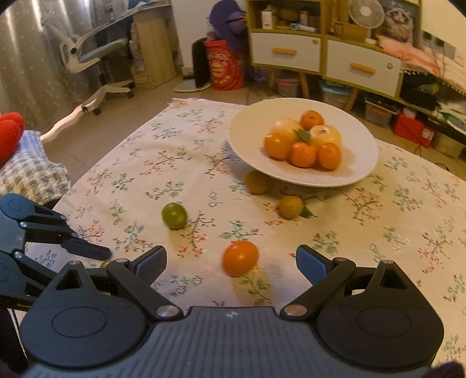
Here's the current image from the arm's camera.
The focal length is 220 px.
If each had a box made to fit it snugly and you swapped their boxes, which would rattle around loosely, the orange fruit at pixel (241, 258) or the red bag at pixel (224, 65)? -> the orange fruit
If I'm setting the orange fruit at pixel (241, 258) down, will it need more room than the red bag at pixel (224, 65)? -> no
